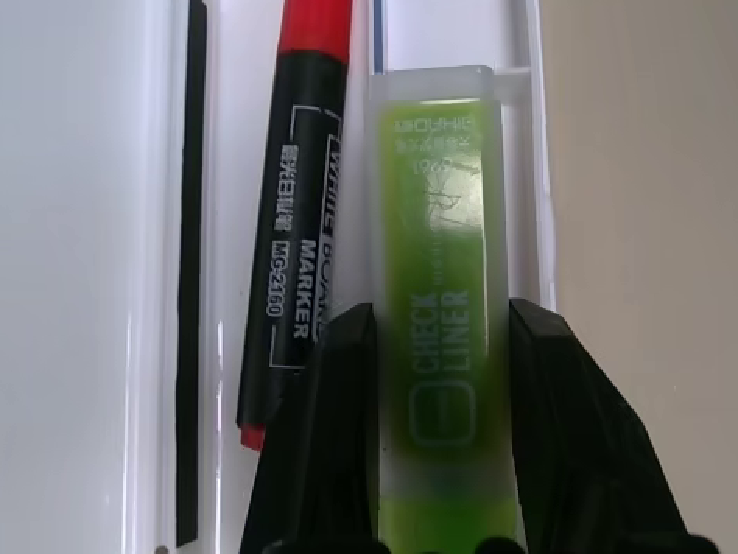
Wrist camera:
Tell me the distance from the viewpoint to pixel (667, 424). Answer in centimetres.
13.3

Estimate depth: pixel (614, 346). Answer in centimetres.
13.8

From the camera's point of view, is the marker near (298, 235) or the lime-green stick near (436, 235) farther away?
marker

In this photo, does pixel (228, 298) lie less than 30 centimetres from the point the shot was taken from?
yes

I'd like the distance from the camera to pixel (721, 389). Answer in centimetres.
13.2

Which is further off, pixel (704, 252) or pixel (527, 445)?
pixel (704, 252)

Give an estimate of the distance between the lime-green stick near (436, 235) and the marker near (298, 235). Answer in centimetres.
4.3

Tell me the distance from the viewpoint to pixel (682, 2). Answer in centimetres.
14.9

